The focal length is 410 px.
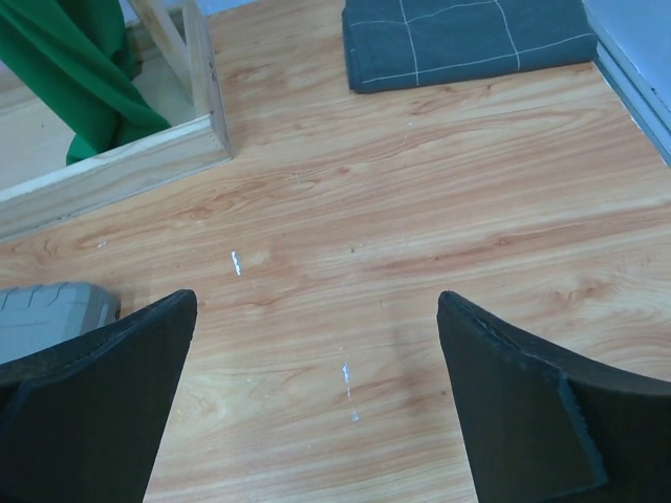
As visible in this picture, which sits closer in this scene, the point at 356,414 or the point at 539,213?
the point at 356,414

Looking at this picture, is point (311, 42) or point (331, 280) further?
point (311, 42)

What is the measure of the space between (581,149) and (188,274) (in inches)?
14.67

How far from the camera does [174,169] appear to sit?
42.4 cm

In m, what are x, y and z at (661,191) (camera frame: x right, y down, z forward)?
(0.265, -0.046, 0.325)

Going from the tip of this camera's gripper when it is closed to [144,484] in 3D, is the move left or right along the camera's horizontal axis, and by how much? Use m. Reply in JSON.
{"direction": "left", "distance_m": 0.046}

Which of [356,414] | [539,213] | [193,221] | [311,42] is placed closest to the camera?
[356,414]

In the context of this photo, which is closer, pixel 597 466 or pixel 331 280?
pixel 597 466

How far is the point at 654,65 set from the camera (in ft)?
1.25

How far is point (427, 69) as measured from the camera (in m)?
0.41

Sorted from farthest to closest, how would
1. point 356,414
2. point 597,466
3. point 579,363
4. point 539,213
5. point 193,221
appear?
point 193,221 > point 539,213 > point 356,414 > point 579,363 > point 597,466

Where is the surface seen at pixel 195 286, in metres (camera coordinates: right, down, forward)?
(-0.125, 0.034, 0.371)

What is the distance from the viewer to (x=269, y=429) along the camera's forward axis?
11.83 inches

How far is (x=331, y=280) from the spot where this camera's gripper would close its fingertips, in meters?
0.20

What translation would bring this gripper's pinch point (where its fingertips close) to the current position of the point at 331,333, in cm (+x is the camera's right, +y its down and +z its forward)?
(0.6, 4.8, 17.6)

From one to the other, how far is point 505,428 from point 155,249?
37.6 cm

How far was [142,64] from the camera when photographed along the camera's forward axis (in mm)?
538

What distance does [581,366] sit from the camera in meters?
0.08

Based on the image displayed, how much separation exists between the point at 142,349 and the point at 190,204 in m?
0.33

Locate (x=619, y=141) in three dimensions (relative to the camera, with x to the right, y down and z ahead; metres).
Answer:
(0.251, -0.094, 0.354)

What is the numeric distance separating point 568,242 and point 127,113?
427 mm

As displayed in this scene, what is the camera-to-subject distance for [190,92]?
459 mm

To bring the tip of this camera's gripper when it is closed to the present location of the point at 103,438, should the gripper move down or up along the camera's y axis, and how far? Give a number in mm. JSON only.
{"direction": "down", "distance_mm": 23}

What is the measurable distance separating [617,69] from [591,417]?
0.46m

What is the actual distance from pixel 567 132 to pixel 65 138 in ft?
1.84

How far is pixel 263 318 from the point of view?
1.126 feet

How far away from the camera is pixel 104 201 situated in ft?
1.43
